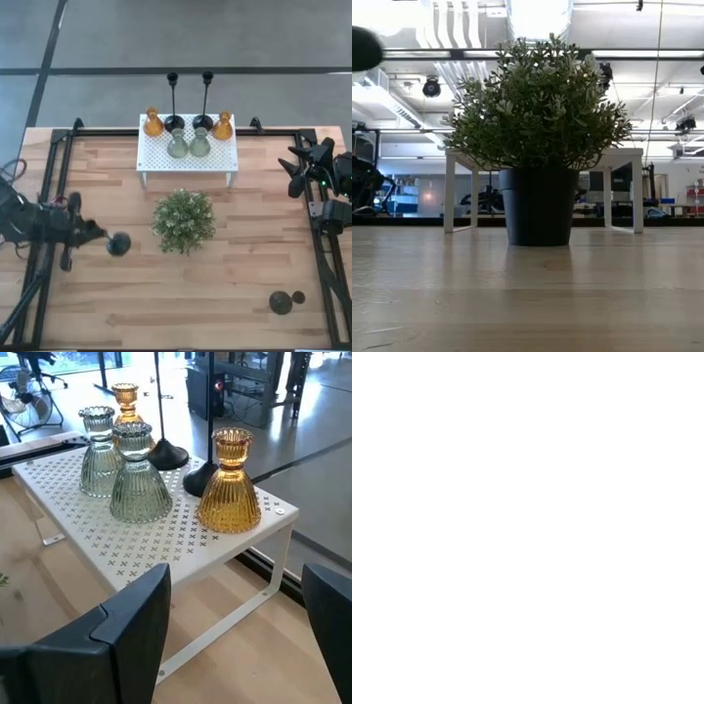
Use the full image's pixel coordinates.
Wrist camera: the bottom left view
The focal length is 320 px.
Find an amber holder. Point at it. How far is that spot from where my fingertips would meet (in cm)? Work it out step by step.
Where the fingertips would meet: at (243, 580), depth ≈ 10.9 cm
Amber holder: at (230, 484), depth ≈ 32.0 cm
Forward = object depth − fingertip depth = 32.0 − 10.9 = 21.1 cm
Right of the fingertips ≈ 0.8 cm
Down from the fingertips ≈ -6.0 cm
Distance = √(forward² + right² + down²) = √(21.1² + 0.8² + (-6.0)²) = 22.0 cm
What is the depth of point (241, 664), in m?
0.36
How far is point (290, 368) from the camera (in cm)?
364.3
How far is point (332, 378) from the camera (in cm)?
443.2
